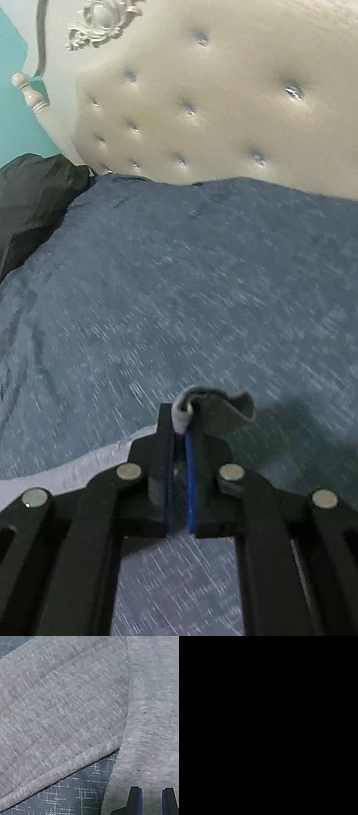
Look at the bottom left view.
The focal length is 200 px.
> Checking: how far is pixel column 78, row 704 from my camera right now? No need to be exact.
0.21 metres
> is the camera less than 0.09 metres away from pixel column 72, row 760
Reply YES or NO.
NO
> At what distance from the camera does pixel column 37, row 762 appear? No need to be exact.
0.19 metres
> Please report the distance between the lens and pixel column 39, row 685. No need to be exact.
0.22 metres
